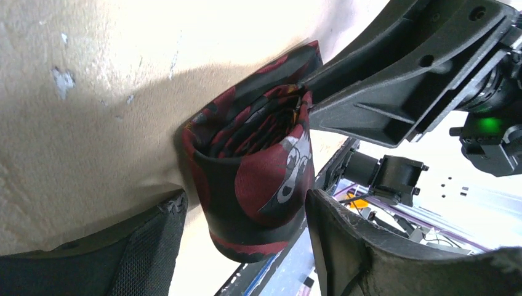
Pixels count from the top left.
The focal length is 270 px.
Does the dark maroon patterned fabric necktie seen at 258,179 fit in 3 cm of space side to side? (yes/no) Answer: No.
The dark maroon patterned fabric necktie seen at 258,179 length? Answer: 10.7 cm.
what depth is the dark maroon patterned fabric necktie seen at 258,179 at Answer: 11.9 cm.
